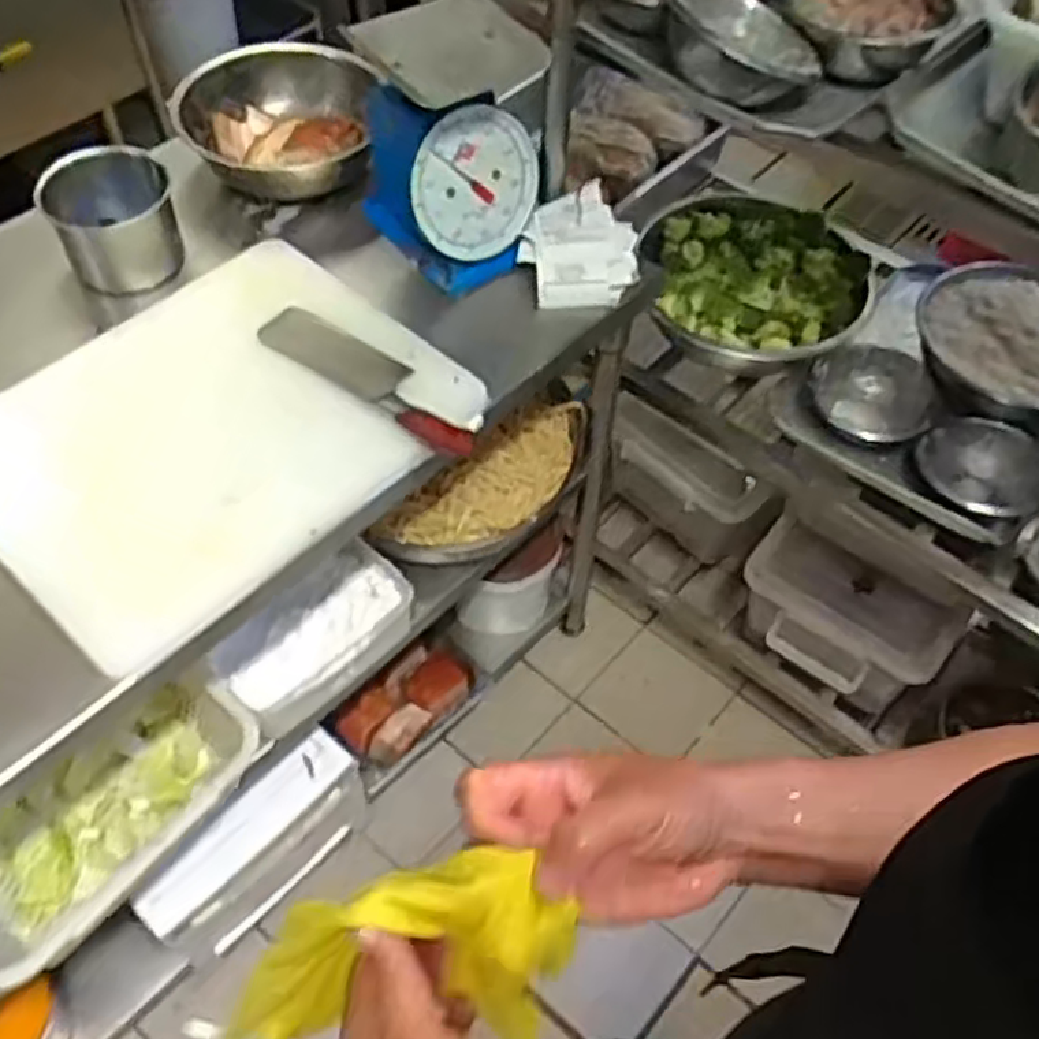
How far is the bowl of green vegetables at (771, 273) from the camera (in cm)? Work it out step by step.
Edges: (640, 256), (870, 256)
Real span ≈ 30.8 cm
Span in pixels = 870 - 640 = 230 px
Focal length ≈ 1000 px
Distance = focal length × real span / span in pixels = 1000 × 30.8 / 230 = 133.9 cm
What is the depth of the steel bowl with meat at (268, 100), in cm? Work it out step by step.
Edges: (169, 116), (366, 116)
Real span ≈ 22.8 cm
Span in pixels = 366 - 169 = 197 px
Distance = focal length × real span / span in pixels = 1000 × 22.8 / 197 = 115.7 cm
